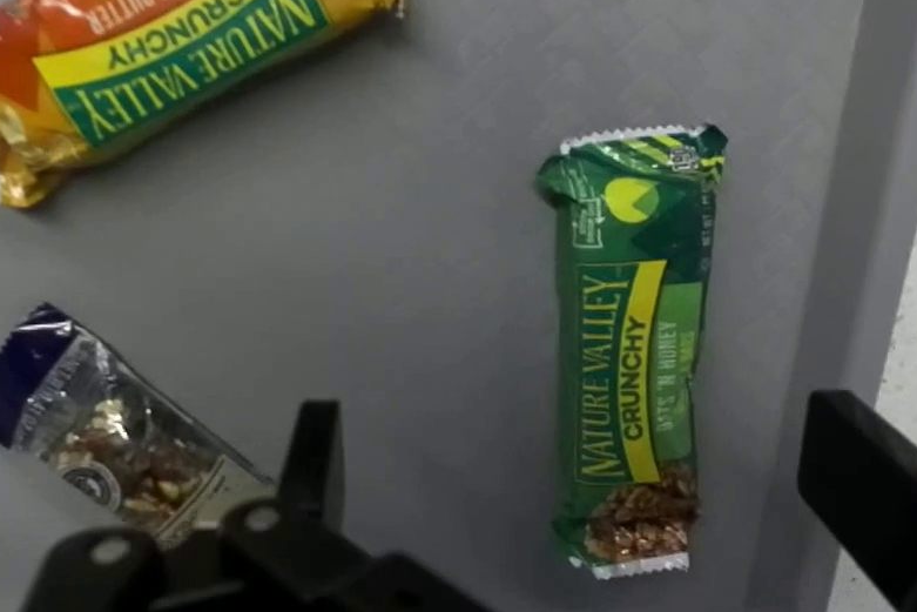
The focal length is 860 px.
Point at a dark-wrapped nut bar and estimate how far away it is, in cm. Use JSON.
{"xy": [123, 426], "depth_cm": 24.5}
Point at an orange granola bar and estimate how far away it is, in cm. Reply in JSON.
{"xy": [168, 44], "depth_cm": 20.2}
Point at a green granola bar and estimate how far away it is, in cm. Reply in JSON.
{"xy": [633, 354], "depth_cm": 23.5}
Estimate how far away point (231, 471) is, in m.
0.256
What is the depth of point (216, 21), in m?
0.202
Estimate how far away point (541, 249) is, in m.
0.252
